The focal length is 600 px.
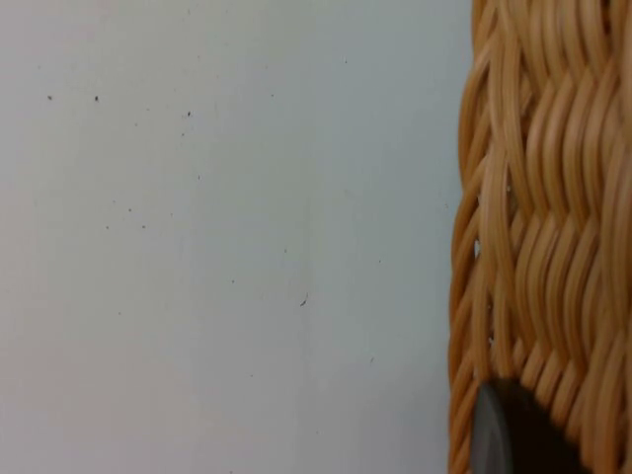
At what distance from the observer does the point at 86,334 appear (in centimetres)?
21.9

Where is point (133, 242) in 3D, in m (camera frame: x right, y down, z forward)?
(-0.068, -0.002, 0.223)

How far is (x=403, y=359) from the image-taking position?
291mm

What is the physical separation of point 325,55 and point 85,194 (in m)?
0.111

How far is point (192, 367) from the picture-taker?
240 mm

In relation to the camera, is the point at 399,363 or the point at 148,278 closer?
the point at 148,278

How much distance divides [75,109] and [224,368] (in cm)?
11.3

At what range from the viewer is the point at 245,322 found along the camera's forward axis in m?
0.249

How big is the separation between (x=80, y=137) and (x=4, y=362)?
8.1cm

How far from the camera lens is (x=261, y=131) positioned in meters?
0.242

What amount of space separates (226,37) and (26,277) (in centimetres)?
11.3

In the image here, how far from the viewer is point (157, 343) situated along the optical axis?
0.232m

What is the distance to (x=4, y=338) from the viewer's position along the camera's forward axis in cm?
20.6

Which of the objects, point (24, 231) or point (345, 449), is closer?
point (24, 231)

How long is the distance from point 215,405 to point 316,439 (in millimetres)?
53

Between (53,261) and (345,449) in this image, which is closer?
(53,261)

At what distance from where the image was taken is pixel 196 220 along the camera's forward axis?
0.233m

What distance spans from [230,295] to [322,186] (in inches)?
2.38

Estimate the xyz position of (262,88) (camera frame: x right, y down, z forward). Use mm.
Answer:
(-23, -63, 240)

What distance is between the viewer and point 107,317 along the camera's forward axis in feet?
0.727

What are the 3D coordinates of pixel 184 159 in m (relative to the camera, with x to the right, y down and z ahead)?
(-0.051, -0.033, 0.229)
